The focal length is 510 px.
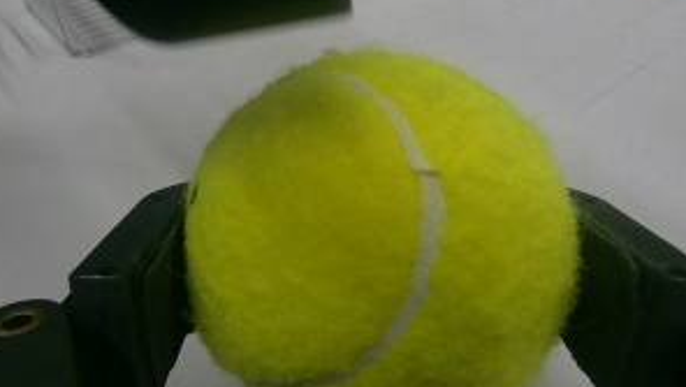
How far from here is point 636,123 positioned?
23.8 cm

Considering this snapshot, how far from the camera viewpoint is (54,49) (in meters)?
0.269

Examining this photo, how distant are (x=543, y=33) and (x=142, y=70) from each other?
0.230m

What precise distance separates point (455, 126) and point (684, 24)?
34.4 cm

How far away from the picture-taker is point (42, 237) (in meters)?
0.172

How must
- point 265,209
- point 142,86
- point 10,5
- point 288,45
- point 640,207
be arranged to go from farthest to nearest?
point 10,5 > point 288,45 > point 142,86 > point 640,207 > point 265,209

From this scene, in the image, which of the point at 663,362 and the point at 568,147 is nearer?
the point at 663,362

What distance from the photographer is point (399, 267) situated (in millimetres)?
53

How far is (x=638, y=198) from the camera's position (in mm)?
200

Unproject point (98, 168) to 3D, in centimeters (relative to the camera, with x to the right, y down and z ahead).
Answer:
(-9.9, -1.0, 20.0)

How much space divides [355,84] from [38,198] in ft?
0.561

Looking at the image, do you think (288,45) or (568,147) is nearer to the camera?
(568,147)

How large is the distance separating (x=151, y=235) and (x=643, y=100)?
25.9 cm

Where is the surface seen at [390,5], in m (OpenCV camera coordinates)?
(0.030, -0.121, 0.328)

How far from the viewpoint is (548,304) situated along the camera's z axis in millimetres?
62

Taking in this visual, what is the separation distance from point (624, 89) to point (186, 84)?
8.72 inches

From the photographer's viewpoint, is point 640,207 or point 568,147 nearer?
point 640,207

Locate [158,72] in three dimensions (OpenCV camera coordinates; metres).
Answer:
(-0.095, -0.062, 0.256)

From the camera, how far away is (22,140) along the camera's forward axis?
0.211m

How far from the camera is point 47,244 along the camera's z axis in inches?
6.68

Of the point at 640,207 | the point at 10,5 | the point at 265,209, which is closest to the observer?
the point at 265,209

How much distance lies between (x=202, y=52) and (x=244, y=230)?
0.239 meters

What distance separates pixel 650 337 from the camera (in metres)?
0.063
